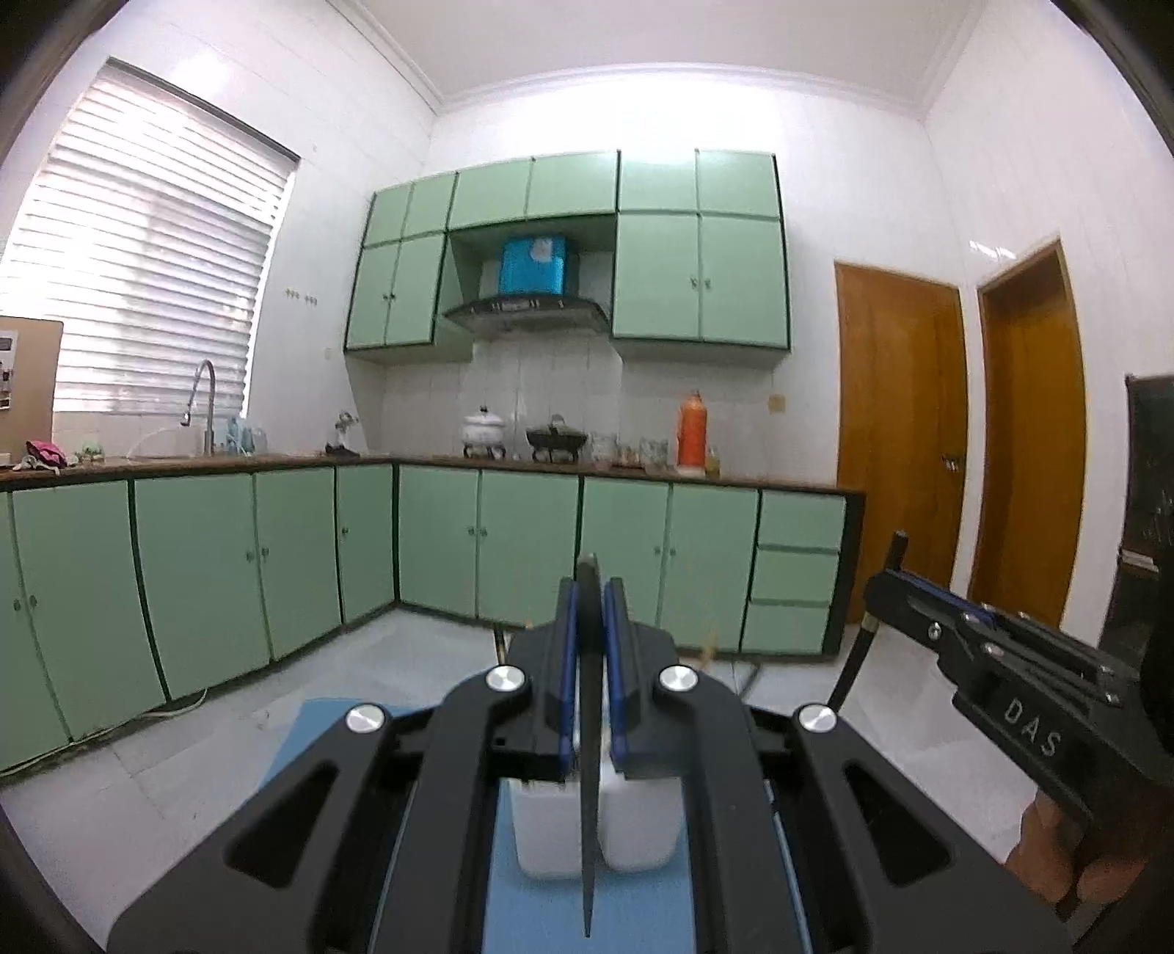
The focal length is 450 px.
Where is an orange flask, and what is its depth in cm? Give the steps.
Location: (690, 425)
Edge pixels: (691, 468), (693, 393)
Size in pixels = √((693 - 691)² + (468 - 393)²) = 75 px
Actual size ≈ 31.4 cm
Depth = focal length × actual size / size in pixels = 450 × 31.4 / 75 = 188.4 cm
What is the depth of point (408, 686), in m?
1.415
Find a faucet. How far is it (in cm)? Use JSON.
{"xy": [210, 439], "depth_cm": 131.8}
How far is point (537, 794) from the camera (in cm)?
26.6
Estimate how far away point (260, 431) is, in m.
1.678
